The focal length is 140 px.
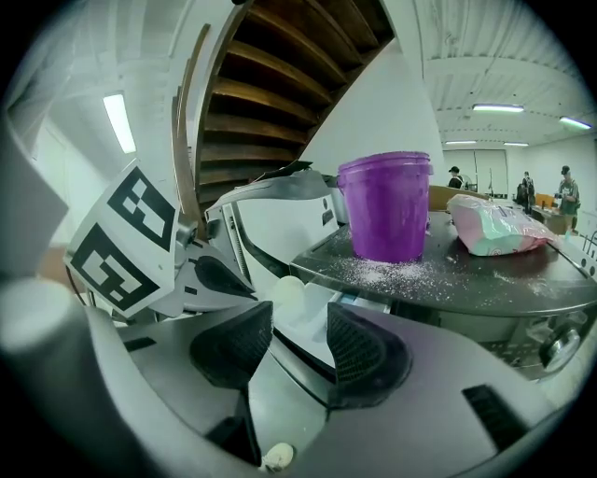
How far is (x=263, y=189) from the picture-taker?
0.515 m

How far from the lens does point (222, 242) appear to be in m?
0.687

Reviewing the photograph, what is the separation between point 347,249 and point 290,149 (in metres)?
1.828

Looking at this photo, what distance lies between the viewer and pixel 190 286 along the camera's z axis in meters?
0.107

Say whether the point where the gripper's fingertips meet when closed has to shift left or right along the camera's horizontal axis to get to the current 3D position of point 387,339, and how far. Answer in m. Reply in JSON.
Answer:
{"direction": "right", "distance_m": 0.045}

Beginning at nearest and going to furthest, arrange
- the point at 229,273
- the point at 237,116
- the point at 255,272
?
the point at 229,273, the point at 255,272, the point at 237,116

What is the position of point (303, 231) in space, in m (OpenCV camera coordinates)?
(0.018, -0.010, 0.529)

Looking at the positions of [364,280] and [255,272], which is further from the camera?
[255,272]

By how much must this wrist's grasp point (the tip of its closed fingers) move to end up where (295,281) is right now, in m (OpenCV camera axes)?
(0.002, 0.015, 0.091)

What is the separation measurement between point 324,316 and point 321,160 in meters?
1.749

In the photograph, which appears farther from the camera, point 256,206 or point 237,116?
point 237,116

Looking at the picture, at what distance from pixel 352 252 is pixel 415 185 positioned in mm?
167

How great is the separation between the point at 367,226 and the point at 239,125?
132.2 cm

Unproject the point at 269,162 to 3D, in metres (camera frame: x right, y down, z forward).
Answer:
(-0.375, -0.903, 1.643)

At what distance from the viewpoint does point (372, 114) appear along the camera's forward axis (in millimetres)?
1055

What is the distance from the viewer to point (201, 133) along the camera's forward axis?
78.0 centimetres

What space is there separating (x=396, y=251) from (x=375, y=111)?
161.4 centimetres

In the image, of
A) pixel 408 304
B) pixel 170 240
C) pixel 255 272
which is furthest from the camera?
pixel 255 272

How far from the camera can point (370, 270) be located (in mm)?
200

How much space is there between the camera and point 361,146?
4.136 feet

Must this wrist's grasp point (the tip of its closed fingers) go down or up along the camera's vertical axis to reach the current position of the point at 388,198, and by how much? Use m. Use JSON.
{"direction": "up", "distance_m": 0.104}

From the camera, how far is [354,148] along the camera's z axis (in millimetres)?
1319

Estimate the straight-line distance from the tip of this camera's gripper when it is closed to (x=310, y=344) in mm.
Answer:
108

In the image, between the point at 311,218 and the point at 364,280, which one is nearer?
the point at 364,280

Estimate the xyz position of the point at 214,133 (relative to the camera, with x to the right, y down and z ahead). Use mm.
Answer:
(-672, -798, 877)

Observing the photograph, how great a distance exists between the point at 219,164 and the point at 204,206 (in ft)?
1.789

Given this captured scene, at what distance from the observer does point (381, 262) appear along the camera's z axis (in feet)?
0.699
